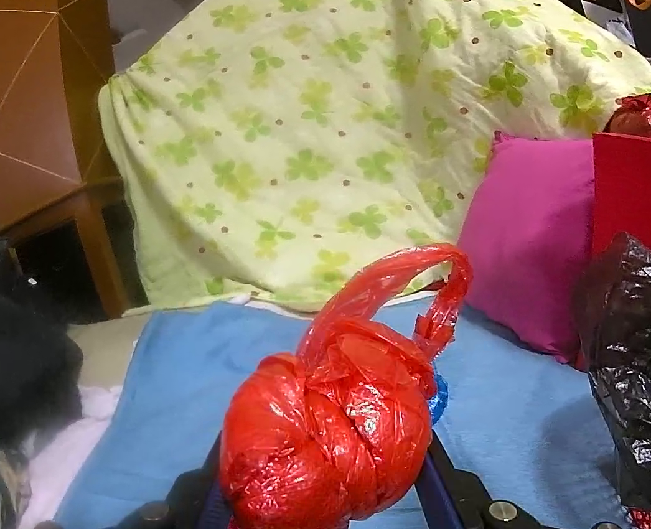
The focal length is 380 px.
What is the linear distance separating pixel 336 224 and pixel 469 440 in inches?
28.62

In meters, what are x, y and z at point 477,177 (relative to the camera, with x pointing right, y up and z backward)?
(0.358, 0.221, -0.849)

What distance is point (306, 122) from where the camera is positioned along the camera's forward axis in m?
1.04

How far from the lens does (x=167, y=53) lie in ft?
3.34

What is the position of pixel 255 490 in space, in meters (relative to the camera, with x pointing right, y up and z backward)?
(-0.016, -0.050, -0.074)

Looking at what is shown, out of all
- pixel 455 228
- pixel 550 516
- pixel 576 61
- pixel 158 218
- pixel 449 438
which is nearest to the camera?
pixel 550 516

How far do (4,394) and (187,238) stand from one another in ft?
2.26

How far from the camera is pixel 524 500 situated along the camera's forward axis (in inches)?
11.20

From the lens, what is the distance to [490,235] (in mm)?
611

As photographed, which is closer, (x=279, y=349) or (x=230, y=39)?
(x=279, y=349)

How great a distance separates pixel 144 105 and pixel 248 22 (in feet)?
1.33

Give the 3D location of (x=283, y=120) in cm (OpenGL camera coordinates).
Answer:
(-11.7, 42.0, -104.0)

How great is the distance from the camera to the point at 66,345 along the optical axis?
66.9 centimetres

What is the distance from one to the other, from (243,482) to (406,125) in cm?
107.0

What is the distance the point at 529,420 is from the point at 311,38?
109.8 centimetres

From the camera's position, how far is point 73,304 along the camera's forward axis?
3.207 ft

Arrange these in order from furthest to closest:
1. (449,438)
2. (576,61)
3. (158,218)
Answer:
1. (158,218)
2. (576,61)
3. (449,438)

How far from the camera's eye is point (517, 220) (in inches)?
21.86

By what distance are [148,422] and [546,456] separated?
0.59m

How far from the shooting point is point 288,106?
40.70 inches

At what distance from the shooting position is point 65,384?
62.6 cm

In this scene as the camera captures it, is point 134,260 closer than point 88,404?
No

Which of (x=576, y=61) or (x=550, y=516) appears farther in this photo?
(x=576, y=61)
